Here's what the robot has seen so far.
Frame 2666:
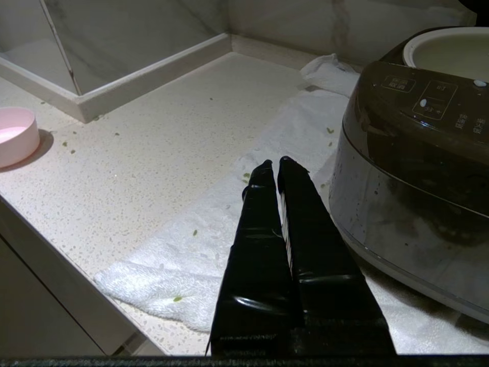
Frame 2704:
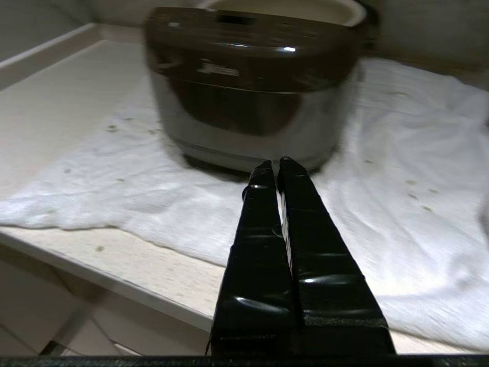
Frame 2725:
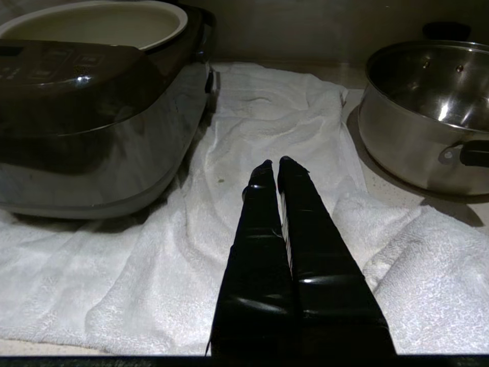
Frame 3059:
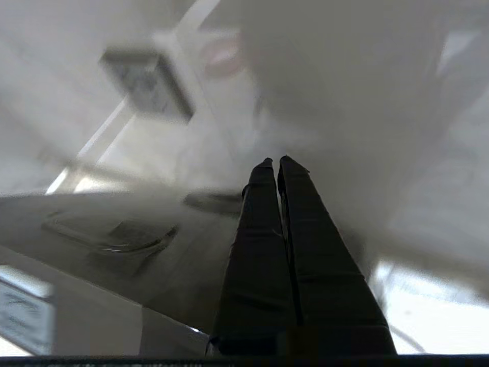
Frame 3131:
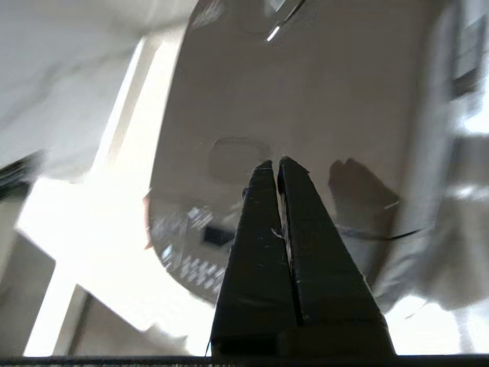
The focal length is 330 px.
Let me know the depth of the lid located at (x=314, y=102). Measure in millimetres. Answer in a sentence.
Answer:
Relative to the camera, the lid located at (x=314, y=102) sits at a depth of 227 millimetres.
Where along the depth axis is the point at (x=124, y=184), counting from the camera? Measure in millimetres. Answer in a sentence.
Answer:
The camera sees the point at (x=124, y=184) at a depth of 753 millimetres.
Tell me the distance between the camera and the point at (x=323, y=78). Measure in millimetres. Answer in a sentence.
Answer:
The z-distance from the camera to the point at (x=323, y=78) is 227 millimetres.
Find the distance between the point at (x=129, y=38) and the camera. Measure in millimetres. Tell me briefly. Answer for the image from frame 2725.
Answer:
The point at (x=129, y=38) is at a depth of 516 millimetres.
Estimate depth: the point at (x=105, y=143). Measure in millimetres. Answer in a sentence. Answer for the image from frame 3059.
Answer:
The picture puts the point at (x=105, y=143) at a depth of 658 millimetres.
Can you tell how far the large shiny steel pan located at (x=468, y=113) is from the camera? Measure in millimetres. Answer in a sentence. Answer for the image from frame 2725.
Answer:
The distance from the camera to the large shiny steel pan located at (x=468, y=113) is 487 millimetres.
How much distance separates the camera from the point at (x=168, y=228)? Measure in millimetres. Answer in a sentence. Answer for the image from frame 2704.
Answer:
The point at (x=168, y=228) has a depth from the camera of 394 millimetres.
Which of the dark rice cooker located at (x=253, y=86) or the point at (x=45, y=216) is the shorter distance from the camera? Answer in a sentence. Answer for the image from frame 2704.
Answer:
Comparing the dark rice cooker located at (x=253, y=86) with the point at (x=45, y=216), the nearer to the camera is the dark rice cooker located at (x=253, y=86).
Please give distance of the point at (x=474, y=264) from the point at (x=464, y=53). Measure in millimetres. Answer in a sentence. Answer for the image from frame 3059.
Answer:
Measured point to point, the point at (x=474, y=264) and the point at (x=464, y=53) are 319 millimetres apart.
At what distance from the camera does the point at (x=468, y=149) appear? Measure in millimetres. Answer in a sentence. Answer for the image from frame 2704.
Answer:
The z-distance from the camera to the point at (x=468, y=149) is 478 millimetres.
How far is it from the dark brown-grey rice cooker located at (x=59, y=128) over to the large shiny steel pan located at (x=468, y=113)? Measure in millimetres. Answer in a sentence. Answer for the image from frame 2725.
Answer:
Taking depth into account, the dark brown-grey rice cooker located at (x=59, y=128) and the large shiny steel pan located at (x=468, y=113) are 537 millimetres apart.
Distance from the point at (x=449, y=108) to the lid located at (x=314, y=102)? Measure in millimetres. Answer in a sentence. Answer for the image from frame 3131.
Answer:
The straight-line distance between the lid located at (x=314, y=102) and the point at (x=449, y=108) is 90 millimetres.
